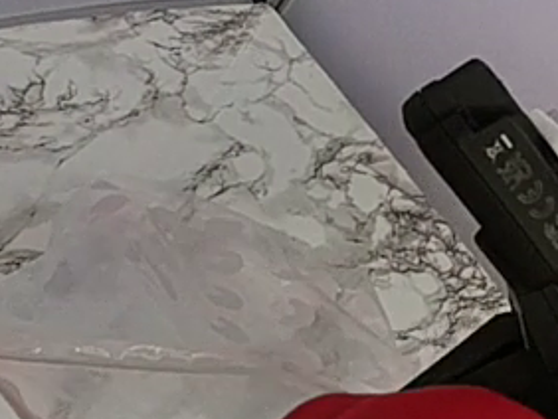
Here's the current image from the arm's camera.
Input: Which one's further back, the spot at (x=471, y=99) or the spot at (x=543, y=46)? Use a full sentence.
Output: Checking the spot at (x=471, y=99) against the spot at (x=543, y=46), the farther from the camera turns out to be the spot at (x=543, y=46).
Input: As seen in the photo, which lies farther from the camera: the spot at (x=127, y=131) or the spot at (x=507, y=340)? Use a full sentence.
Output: Of the pair the spot at (x=127, y=131) and the spot at (x=507, y=340), the one farther out is the spot at (x=127, y=131).
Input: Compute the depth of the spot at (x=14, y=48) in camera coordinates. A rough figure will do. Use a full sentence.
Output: The distance between the camera and the spot at (x=14, y=48) comes out to 51 centimeters.
